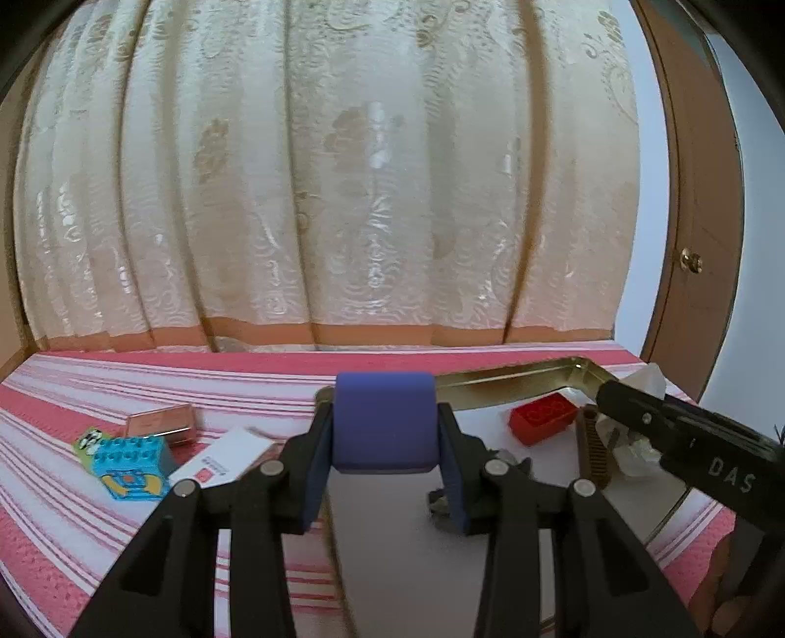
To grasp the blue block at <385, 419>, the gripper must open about 3.8 cm.
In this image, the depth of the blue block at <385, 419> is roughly 10.6 cm.
